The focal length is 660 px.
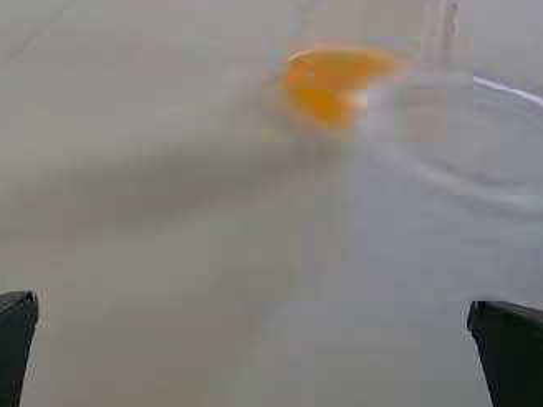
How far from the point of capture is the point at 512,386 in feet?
0.307

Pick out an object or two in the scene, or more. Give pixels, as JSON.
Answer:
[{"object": "bottle", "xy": [406, 358]}]

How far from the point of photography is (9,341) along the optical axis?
3.39 inches

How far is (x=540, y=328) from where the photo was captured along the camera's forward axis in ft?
0.287

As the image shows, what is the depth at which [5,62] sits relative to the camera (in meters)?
0.425

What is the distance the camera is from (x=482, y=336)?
0.104 metres

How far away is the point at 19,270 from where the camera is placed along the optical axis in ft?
0.866

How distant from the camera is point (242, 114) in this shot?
401 millimetres
